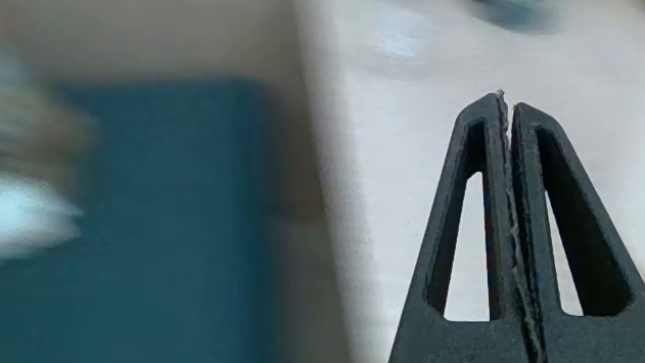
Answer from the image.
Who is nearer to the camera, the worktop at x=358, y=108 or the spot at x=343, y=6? the worktop at x=358, y=108
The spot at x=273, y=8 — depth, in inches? 61.4 in
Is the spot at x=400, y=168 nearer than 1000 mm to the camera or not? yes
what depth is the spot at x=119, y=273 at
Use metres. 1.100 m
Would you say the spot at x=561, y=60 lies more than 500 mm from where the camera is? yes
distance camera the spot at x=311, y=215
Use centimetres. 183.2 cm
